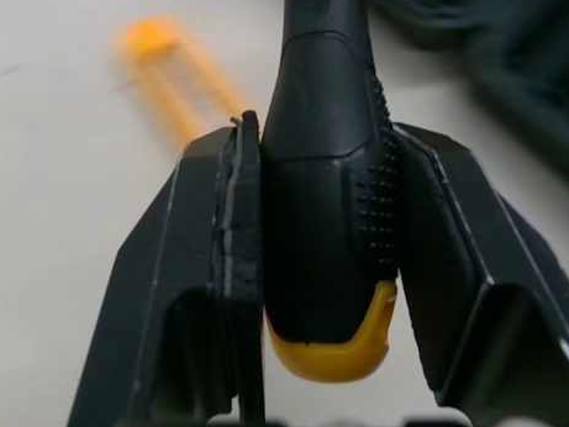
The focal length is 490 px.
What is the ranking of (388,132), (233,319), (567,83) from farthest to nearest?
(567,83) > (388,132) > (233,319)

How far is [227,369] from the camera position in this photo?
0.214 feet

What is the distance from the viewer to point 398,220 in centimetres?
8.3

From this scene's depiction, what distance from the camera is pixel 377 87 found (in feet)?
0.299

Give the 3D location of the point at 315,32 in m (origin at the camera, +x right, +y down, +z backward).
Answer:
(0.006, -0.035, -0.091)

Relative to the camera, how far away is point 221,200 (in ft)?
0.229

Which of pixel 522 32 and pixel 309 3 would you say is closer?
pixel 309 3

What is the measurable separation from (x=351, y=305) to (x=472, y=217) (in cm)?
2.5

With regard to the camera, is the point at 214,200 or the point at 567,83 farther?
the point at 567,83

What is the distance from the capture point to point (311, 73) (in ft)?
0.291

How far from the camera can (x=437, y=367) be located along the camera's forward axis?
0.071 metres

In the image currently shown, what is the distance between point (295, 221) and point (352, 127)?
19 mm

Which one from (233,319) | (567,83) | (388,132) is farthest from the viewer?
(567,83)

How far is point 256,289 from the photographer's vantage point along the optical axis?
60 millimetres

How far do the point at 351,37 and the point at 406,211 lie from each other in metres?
0.035

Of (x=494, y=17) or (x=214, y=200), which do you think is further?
(x=494, y=17)

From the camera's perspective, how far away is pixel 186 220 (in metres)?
0.065

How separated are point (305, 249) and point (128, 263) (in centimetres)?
2.9

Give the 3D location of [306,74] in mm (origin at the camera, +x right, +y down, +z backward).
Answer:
(4, -26, -89)

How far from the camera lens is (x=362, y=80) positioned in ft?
0.291

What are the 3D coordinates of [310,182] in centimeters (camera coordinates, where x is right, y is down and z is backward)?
(0.4, -0.5, -8.0)

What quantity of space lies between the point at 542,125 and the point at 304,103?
0.142 m

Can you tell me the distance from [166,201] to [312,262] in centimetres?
2.6
